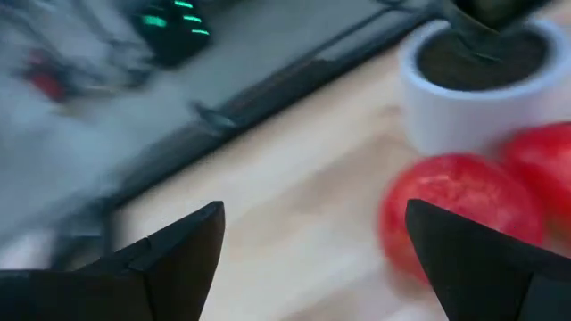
Along the optical axis, what's the offset from the surface at [189, 183] to the surface at [82, 168], in centimetres? Answer: That's about 7.4 cm.
how far the surface at [82, 168] from the surface at [491, 48]
Measure in centimetres. Answer: I'd say 46.7 cm.
how far apart the surface at [369, 276] and the surface at [447, 193]
Measure in centimetres. Answer: It's about 8.6 cm.
Estimate the depth separation of the surface at [65, 256] relative to the surface at [322, 289]. Measure in centimetres. Answer: 9.9 cm behind.
